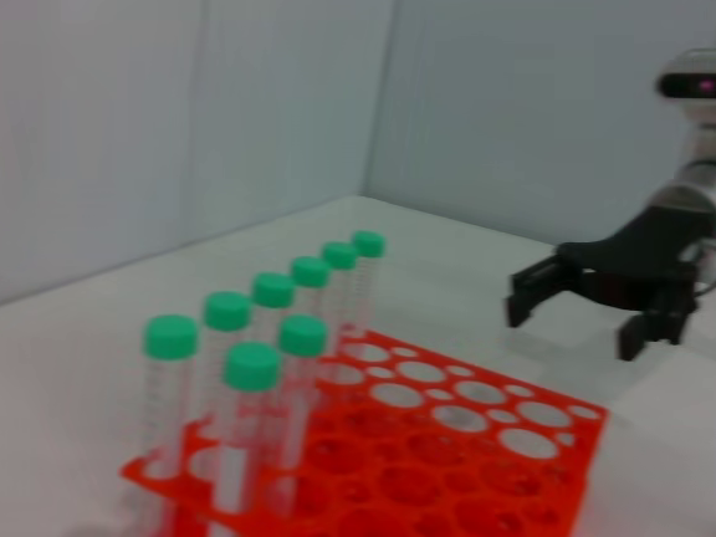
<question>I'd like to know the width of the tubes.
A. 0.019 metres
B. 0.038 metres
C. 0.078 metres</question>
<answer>A</answer>
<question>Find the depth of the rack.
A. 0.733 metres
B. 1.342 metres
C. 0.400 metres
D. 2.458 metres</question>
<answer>C</answer>
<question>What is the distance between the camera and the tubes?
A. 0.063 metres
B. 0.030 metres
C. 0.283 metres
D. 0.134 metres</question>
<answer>C</answer>
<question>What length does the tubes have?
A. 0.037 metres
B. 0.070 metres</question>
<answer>B</answer>
